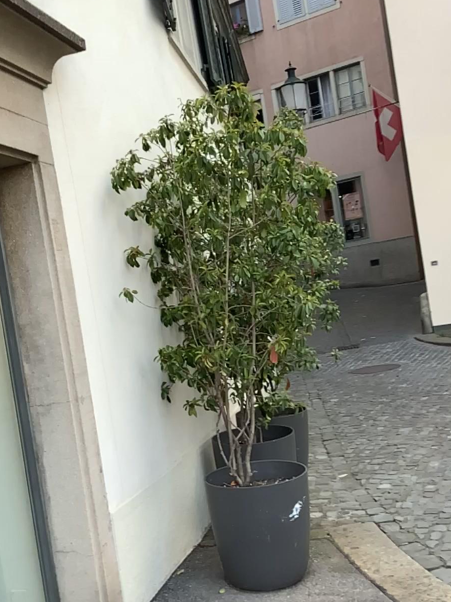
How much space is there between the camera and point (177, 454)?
4703 mm

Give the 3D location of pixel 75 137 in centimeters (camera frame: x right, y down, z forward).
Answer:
(-74, -81, 397)

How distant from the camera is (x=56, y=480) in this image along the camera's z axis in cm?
357

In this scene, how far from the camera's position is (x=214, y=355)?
169 inches

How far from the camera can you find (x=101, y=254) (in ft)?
13.3

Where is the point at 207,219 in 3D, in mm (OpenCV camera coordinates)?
(-101, -443, 4403)

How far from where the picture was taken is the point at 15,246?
357 centimetres

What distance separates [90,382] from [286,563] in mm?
1312

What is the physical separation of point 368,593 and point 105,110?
2851mm

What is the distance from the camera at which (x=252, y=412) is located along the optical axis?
4.29m

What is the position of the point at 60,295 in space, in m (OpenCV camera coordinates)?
(-0.74, -0.02, 3.59)

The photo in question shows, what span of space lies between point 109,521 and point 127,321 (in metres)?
1.06

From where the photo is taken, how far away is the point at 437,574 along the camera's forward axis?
3860mm

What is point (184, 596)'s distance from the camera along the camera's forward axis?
390cm

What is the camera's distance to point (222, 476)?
4.19 metres
